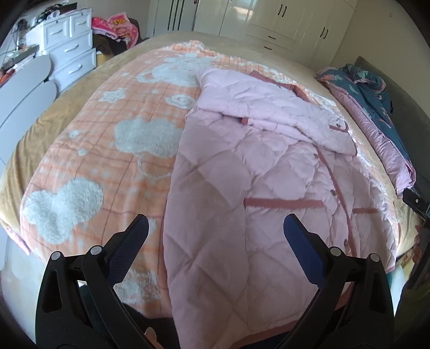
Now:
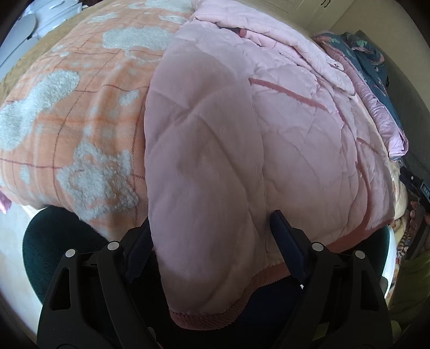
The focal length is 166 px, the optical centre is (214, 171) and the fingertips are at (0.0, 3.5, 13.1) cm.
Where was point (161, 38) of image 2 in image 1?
[168, 137]
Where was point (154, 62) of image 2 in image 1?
[164, 179]
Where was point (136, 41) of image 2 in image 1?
[146, 144]
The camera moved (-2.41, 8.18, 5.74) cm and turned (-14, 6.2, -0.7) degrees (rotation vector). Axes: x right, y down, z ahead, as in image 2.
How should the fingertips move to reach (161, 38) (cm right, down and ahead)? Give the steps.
Match in image 1: (168, 137)
Lens distortion: too large to triangulate
Estimated depth: about 18.1 cm
Right of the camera: about -8.1 cm
Down from the camera: about -20.1 cm
Offset = (right, down, depth) - fingertips = (-8.1, -20.1, 18.1) - (0.0, 3.5, 13.1) = (-8.1, -23.6, 5.0) cm
Between the fingers? no
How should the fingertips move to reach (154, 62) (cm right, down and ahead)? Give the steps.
Match in image 1: (164, 179)
Lens distortion: too large to triangulate
Estimated depth: about 15.0 cm
Right of the camera: about -6.8 cm
Down from the camera: about -12.3 cm
Offset = (right, down, depth) - fingertips = (-6.8, -12.3, 15.0) - (0.0, 3.5, 13.1) = (-6.8, -15.8, 1.9) cm
Between the fingers? no
